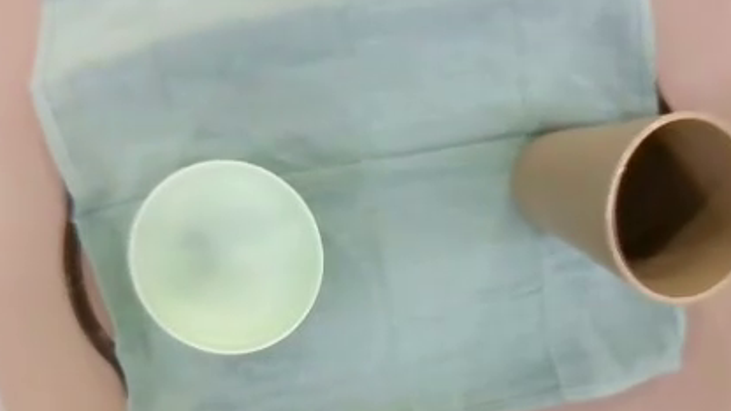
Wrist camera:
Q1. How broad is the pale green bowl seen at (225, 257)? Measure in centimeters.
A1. 12.3 centimeters.

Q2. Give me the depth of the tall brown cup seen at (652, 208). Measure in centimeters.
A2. 36.4 centimeters.

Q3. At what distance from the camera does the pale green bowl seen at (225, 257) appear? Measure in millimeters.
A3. 406 millimeters.

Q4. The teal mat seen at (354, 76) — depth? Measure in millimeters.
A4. 389 millimeters.

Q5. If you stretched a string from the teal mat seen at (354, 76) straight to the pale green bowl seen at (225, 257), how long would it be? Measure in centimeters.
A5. 14.2 centimeters.

